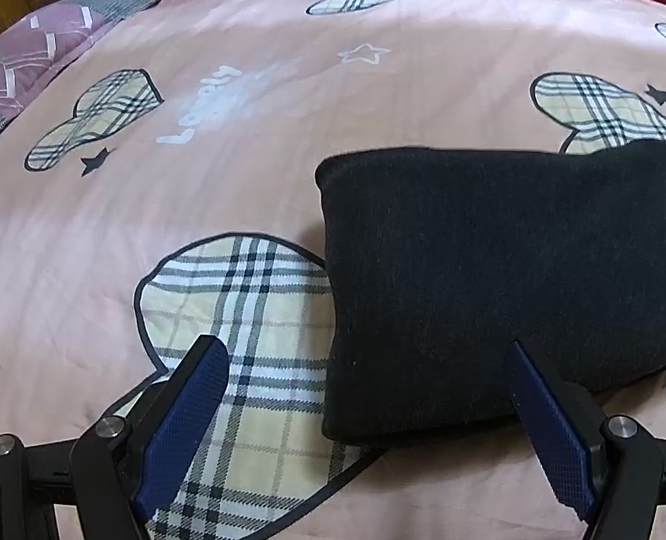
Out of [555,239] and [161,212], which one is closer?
[555,239]

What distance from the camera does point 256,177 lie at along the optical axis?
0.32m

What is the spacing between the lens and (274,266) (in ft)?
0.87

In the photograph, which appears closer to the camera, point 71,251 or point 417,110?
point 71,251

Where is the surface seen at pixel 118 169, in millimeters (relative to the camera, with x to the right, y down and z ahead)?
(-201, -89, 348)

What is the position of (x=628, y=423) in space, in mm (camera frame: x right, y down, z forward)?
(61, 34, 69)

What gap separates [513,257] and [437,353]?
5.8 cm

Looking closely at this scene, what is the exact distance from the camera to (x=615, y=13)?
0.50 metres

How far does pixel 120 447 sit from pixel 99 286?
0.739 ft

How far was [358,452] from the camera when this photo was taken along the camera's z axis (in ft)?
0.59

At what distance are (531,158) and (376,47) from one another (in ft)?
1.02

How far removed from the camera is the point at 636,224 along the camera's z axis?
17.0cm

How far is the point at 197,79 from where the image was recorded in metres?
0.44

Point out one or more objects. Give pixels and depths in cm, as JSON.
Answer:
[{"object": "large plaid heart", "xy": [239, 315], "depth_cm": 24.2}, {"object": "dark pants", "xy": [518, 281], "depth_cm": 16.9}, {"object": "pink bedspread", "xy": [252, 152], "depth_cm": 34.0}]

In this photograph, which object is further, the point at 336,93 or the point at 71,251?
the point at 336,93

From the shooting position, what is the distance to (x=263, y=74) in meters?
0.42

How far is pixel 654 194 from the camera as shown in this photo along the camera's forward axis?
17.3 centimetres

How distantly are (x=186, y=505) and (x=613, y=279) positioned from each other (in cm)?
22.4
